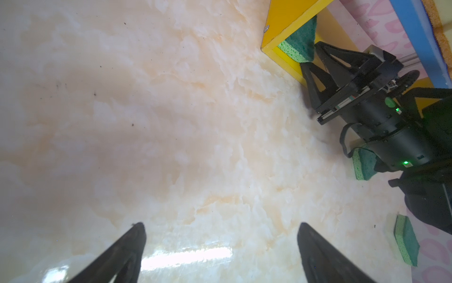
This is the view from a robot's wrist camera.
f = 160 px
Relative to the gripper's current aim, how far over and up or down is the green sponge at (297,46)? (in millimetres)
right: 124 mm, up: 101 mm
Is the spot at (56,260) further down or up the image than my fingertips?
down
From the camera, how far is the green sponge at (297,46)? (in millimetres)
247 mm
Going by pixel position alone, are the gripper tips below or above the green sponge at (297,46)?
below
